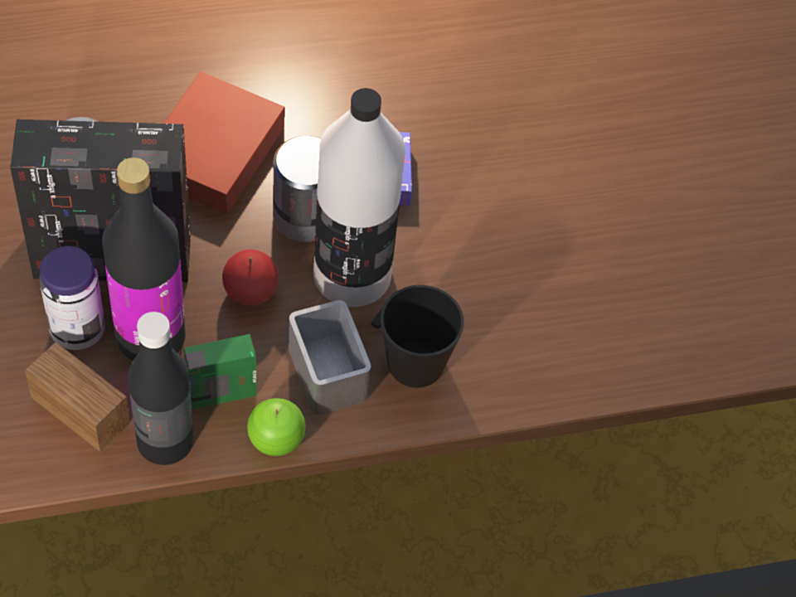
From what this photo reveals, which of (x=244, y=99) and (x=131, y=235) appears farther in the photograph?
(x=244, y=99)

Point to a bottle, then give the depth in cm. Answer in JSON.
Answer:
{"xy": [357, 202], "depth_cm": 175.0}

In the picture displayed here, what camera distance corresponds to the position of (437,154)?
6.694ft

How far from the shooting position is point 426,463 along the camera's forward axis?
2624 millimetres

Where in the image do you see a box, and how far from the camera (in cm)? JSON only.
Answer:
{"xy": [86, 182], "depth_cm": 175.8}

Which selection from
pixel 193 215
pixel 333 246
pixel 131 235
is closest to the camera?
pixel 131 235

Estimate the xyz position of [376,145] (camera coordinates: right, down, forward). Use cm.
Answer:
(-2.1, -15.2, 170.6)

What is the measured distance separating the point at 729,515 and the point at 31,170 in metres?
1.317

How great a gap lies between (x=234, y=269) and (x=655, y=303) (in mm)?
478

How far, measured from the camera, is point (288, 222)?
193.1 centimetres

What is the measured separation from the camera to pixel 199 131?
6.515 feet

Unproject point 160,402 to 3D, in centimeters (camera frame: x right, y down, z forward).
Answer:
(-23.3, 10.2, 168.5)

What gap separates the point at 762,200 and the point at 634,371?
11.64 inches

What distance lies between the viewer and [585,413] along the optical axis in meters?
1.865

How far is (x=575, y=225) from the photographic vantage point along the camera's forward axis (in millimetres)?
1998

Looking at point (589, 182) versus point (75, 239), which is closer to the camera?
point (75, 239)

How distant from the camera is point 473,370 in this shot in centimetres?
188.5

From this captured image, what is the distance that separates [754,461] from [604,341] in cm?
84.0

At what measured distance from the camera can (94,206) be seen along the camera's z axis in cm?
179.4
